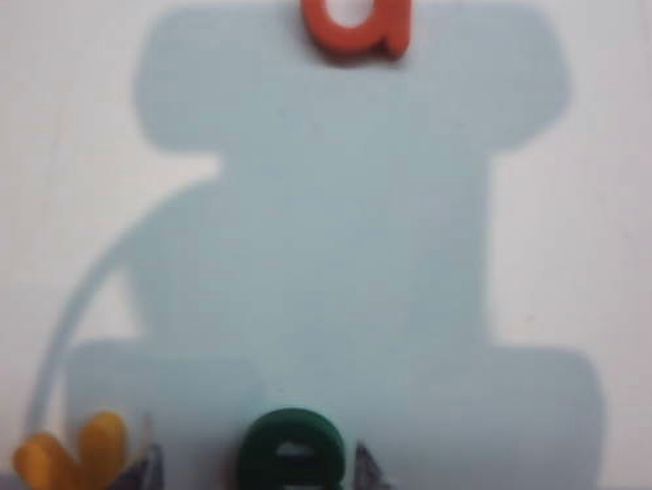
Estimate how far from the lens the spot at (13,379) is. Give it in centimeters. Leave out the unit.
12.3

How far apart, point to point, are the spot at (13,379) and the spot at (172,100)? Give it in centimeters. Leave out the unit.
6.6

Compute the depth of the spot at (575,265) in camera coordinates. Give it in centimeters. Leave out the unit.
11.8

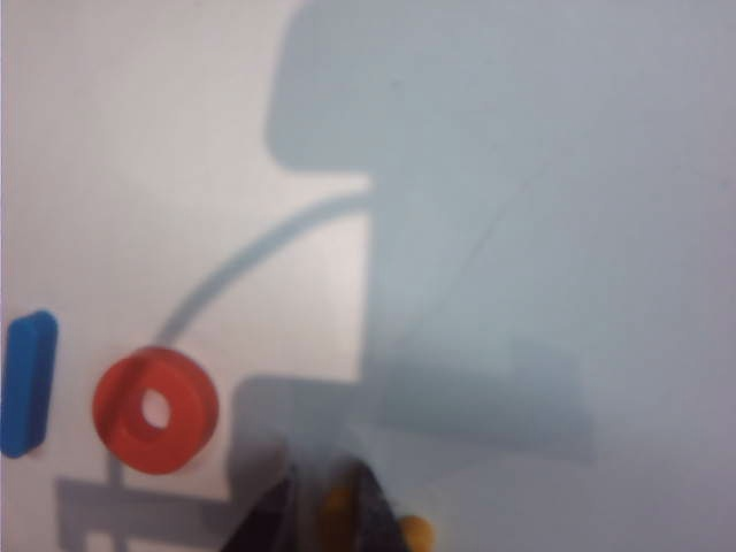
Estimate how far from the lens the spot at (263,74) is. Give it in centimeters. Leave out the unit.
9.0

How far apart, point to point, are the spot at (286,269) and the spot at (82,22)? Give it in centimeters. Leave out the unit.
5.8

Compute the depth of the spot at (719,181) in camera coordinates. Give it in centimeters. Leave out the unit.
8.0

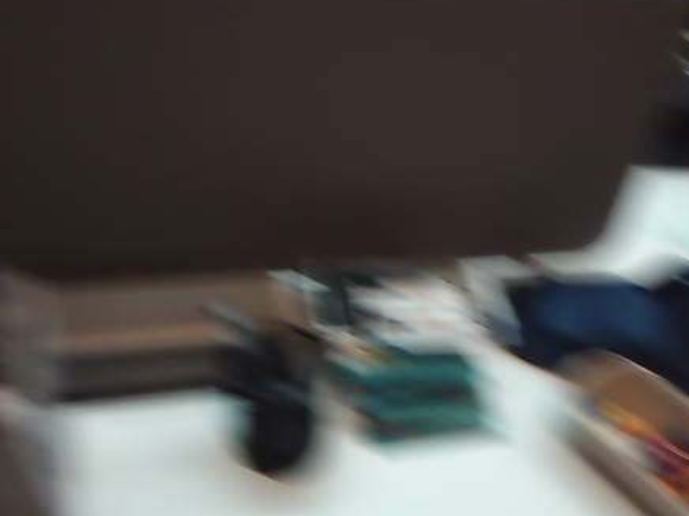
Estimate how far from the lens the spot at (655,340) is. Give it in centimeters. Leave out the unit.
70.8

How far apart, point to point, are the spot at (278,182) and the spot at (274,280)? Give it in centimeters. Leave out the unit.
10.1

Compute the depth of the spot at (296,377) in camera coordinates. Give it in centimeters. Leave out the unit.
61.2

